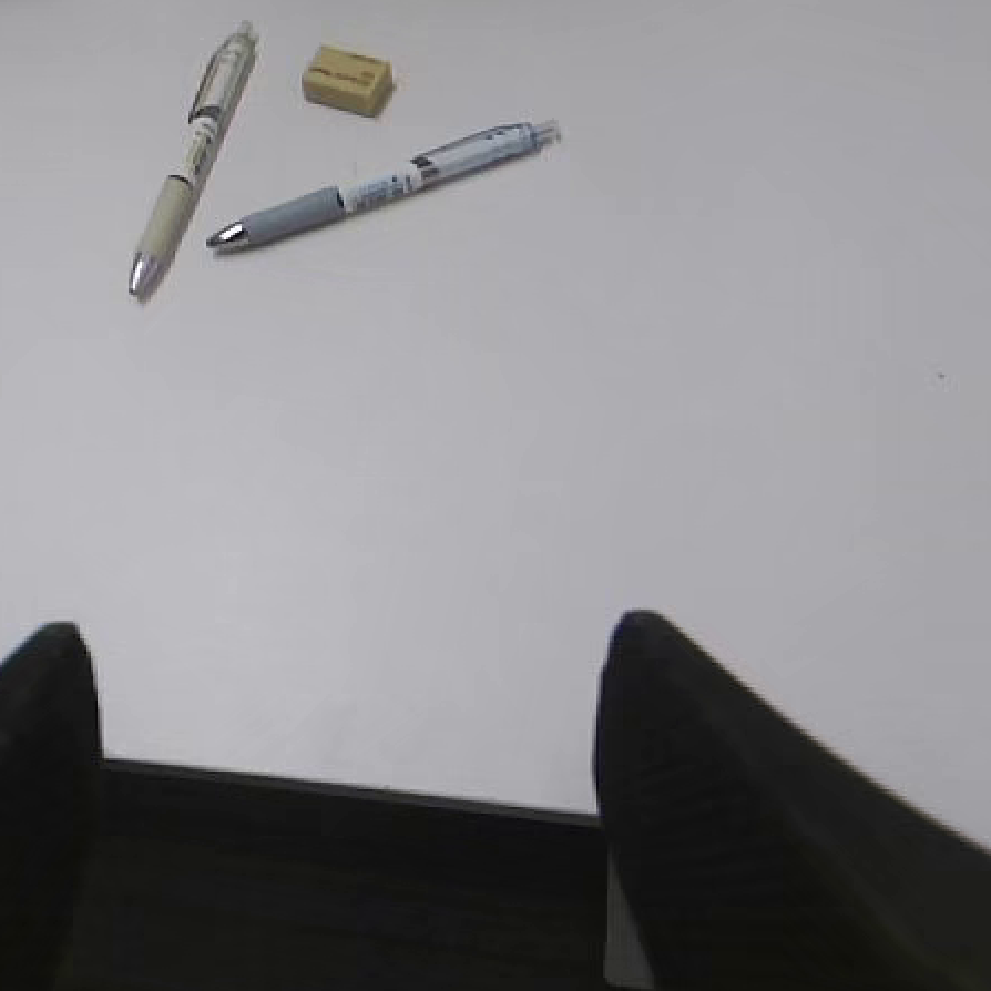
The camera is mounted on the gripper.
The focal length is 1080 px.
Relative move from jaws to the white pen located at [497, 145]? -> About 6.3 cm right, 1.5 cm up and 33.5 cm forward.
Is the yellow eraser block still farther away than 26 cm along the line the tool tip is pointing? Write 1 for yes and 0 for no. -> 1
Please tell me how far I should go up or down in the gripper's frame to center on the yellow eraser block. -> Approximately 3.6 cm up.
